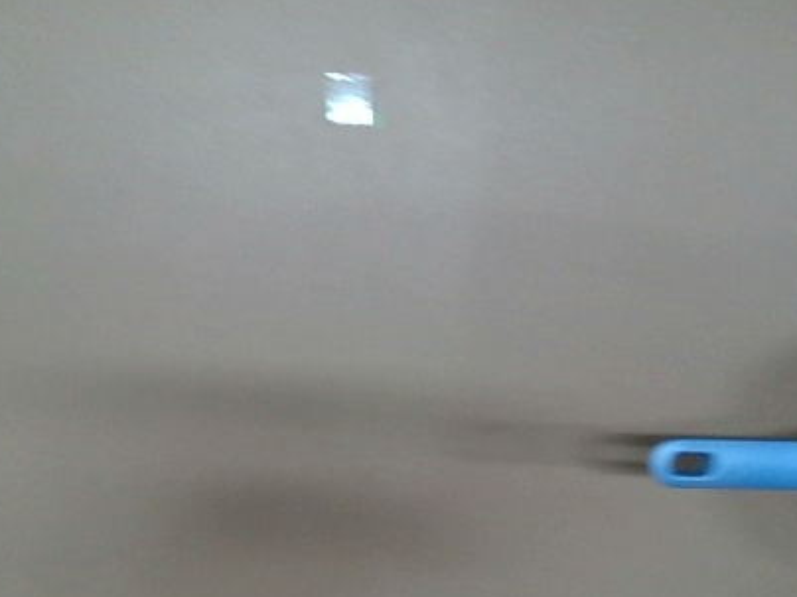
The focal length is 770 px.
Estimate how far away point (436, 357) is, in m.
0.526
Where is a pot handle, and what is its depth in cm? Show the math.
Position in the image: (764, 460)
Edges: (778, 440), (780, 489)
Span in the image = √((780 - 778)² + (489 - 440)²) = 49 px
Physical span ≈ 2.9 cm
Depth = focal length × physical span / span in the image = 770 × 2.9 / 49 = 45.6 cm
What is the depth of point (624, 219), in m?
0.512
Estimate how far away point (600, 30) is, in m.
0.491
